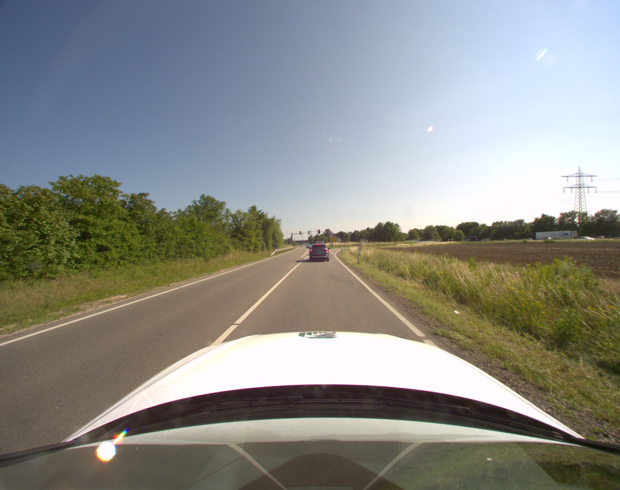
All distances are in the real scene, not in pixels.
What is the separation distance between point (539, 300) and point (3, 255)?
13.8 metres

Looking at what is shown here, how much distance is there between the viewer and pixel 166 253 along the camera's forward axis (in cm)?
1416

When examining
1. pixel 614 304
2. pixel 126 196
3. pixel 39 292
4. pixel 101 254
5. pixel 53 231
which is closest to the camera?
pixel 614 304

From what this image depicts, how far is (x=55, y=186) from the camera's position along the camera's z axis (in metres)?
9.76

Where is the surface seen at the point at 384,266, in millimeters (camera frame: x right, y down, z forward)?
(4088, 1316, 13483)

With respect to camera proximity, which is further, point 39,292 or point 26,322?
point 39,292

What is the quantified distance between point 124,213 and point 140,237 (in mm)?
1456

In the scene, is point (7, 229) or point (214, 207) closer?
point (7, 229)

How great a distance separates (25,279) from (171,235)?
760 centimetres

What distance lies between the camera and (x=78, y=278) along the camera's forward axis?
8.51m

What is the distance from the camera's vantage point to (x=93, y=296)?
7103mm

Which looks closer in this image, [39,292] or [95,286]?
[39,292]

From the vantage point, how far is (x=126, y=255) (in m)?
11.1

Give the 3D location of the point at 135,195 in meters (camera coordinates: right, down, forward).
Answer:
(-10.01, -2.67, 12.96)

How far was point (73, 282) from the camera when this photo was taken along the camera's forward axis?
26.2 ft

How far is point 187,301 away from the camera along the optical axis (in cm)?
642

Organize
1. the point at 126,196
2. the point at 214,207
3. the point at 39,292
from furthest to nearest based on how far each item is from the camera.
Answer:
the point at 214,207 → the point at 126,196 → the point at 39,292

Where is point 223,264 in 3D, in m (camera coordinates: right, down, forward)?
(-7.00, 1.61, 17.94)

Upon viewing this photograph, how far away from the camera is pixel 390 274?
11253 mm

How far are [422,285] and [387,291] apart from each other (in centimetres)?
196

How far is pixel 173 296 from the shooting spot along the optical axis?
718 centimetres

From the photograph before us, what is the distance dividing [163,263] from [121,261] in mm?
2375

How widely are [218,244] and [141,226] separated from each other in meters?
7.14
